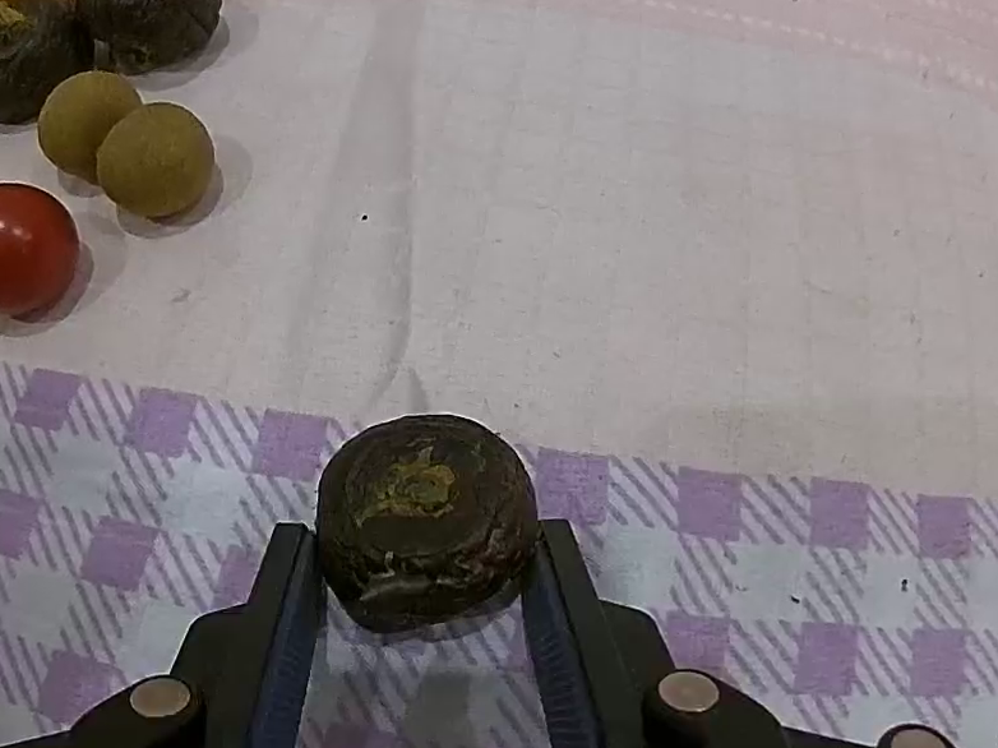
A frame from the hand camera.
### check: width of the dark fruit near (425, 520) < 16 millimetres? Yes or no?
No.

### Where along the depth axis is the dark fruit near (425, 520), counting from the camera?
109 millimetres.

